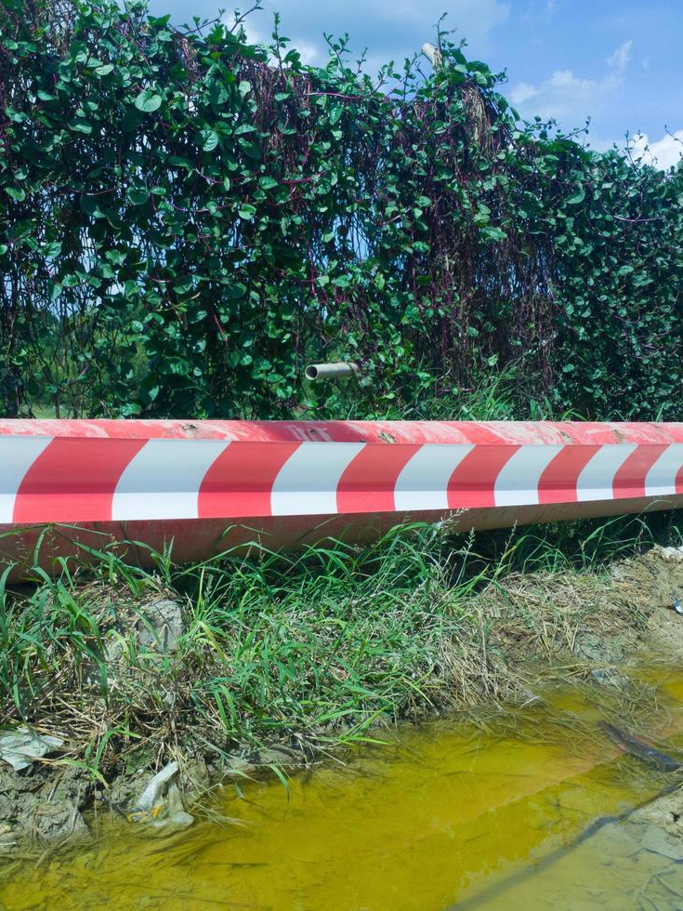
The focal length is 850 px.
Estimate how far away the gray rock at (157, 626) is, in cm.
306.4
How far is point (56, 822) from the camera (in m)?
2.457
